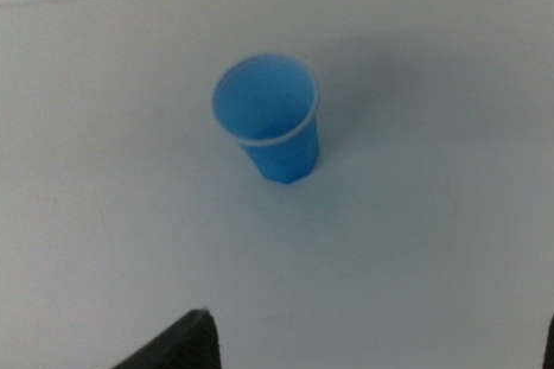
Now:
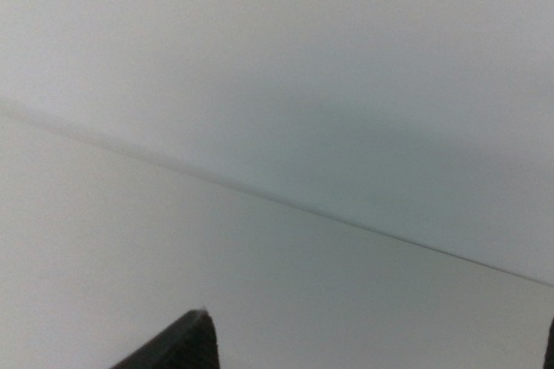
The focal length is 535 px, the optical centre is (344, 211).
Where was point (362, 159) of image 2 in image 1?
out of view
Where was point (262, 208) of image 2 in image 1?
[3, 22]
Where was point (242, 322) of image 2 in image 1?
[3, 138]
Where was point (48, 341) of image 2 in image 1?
out of view
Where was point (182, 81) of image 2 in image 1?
out of view
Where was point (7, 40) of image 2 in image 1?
out of view
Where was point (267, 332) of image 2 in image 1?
[35, 138]
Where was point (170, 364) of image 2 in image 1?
on the gripper
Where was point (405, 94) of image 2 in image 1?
out of view
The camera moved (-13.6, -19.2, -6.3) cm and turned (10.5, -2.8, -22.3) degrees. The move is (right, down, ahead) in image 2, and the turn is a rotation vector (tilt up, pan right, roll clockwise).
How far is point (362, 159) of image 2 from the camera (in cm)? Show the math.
Same point in image 1: out of view, so can't triangulate
Depth ≈ 53.7 cm
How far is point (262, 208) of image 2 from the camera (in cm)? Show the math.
Same point in image 1: (3, 22)
Lens distortion: small
Without the rotation = (3, 22) rotated by (-10.5, 2.8, 22.3) degrees = (128, 29)
Parallax in y = 29 - 208 = -179 px
Pixels from centre = 29 - 211 = -182 px
Depth = (focal length · move down - pixels from centre · move ahead) / parallax = (535 · (-19.2) - (-182) · (-6.3)) / (-179) = (-10272 - 1146.6) / (-179) = -11418.6 / (-179) = 63.8 cm
